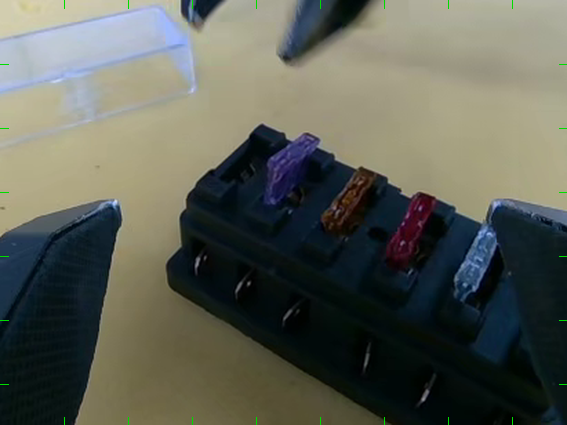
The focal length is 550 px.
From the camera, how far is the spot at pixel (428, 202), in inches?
5.5
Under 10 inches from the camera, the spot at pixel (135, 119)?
yes
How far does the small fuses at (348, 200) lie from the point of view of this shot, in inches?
5.6
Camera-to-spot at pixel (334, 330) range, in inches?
5.5
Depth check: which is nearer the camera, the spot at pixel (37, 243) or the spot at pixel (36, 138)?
spot at pixel (37, 243)
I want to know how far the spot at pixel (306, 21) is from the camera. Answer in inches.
4.4
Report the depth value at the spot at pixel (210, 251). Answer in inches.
6.0
